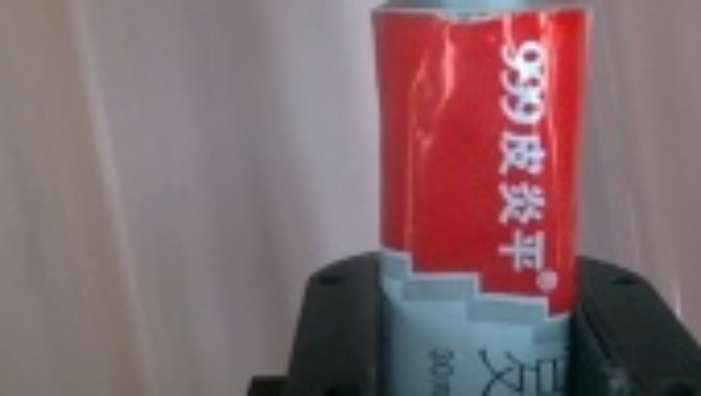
is the camera less than 1 inch away from the tube located at [476, 129]
Reply YES or NO.
Answer: NO
is the camera less than 2 inches away from pixel [509, 47]
Reply YES or NO.
Answer: NO
is the camera less than 20 inches away from pixel [344, 158]
Reply YES or NO.
Answer: YES
